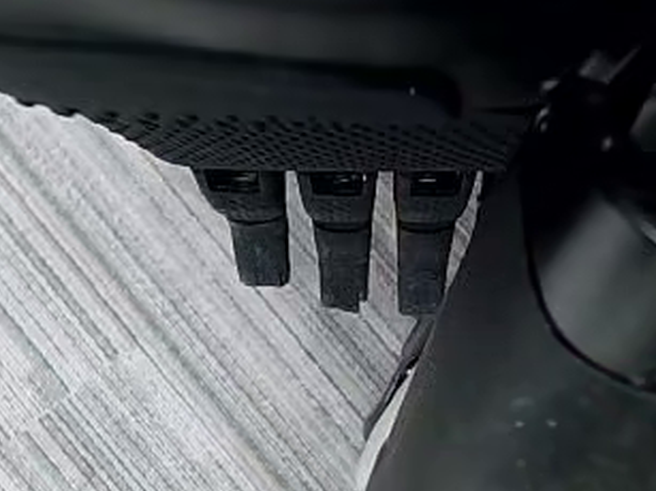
The depth at the point at <479, 120> is 6.7 centimetres.
As for the point at <189, 374> and the point at <210, 127>, the farther away is the point at <189, 374>.
In this image, the depth of the point at <242, 293> is roughly 59.2 centimetres.
As far as I can tell, the point at <355, 351> is 57.7 centimetres from the camera.
The camera's distance to the point at <334, 233> comes out to 15.0 centimetres.
Looking through the camera, the point at <637, 402> is about 5.9 centimetres away.
